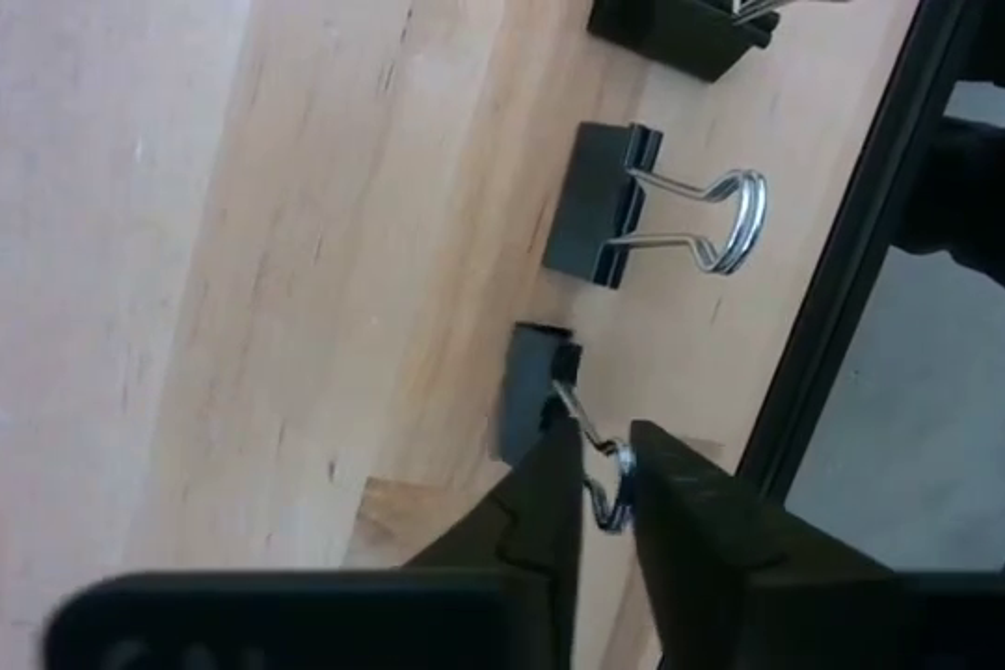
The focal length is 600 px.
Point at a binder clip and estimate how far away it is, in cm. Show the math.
Position in the image: (689, 34)
Edge pixels: (611, 40), (769, 40)
Size in the image = 769 − 611 = 158 px
Real size ≈ 3.3 cm
Distance = focal length × real size / size in the image = 600 × 3.3 / 158 = 12.5 cm
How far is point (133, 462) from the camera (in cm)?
12.3
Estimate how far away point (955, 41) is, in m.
0.153
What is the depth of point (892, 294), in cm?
119.7
